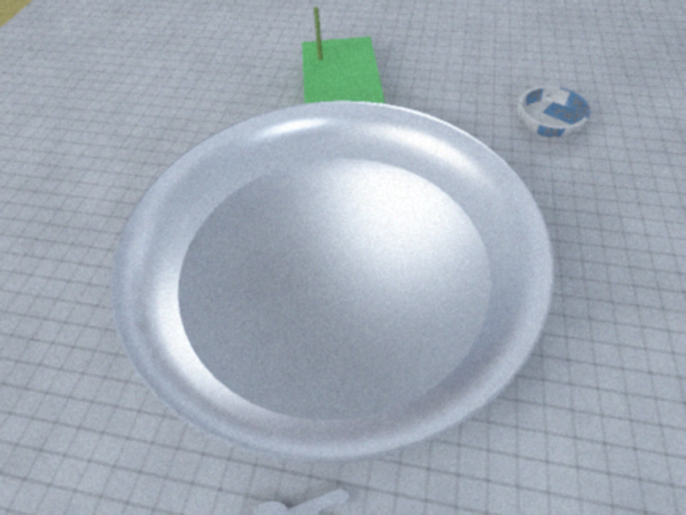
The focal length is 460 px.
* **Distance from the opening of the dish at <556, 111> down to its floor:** 1.0 centimeters
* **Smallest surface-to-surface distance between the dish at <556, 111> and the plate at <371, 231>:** 6.9 centimeters
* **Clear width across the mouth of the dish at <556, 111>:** 4.7 centimeters
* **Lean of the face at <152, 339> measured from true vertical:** 49 deg
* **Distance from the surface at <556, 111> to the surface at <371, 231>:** 19.0 centimeters
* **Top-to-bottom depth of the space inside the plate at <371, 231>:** 3.1 centimeters
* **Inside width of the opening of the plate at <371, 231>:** 24.3 centimeters
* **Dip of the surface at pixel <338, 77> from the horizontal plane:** 0 deg
